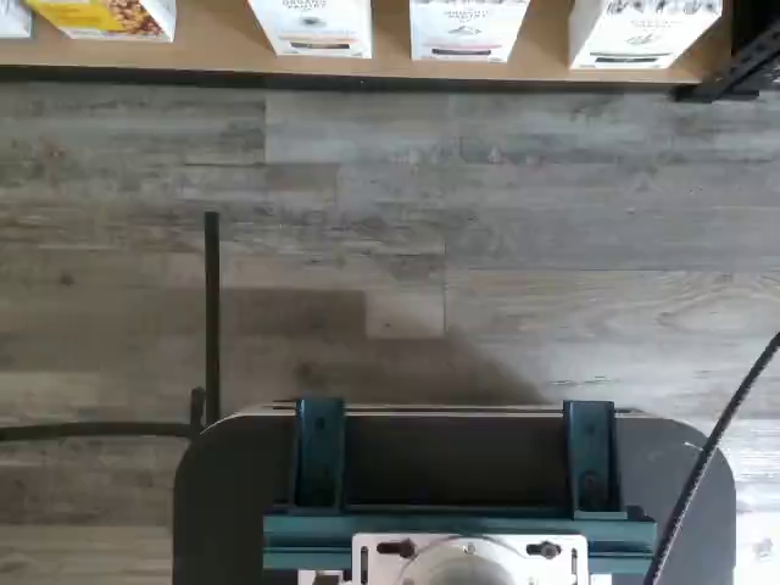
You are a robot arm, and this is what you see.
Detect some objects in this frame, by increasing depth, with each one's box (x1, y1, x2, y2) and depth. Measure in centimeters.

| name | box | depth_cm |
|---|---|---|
| white box | [569, 0, 723, 69] | 79.7 |
| white box | [410, 0, 530, 62] | 81.7 |

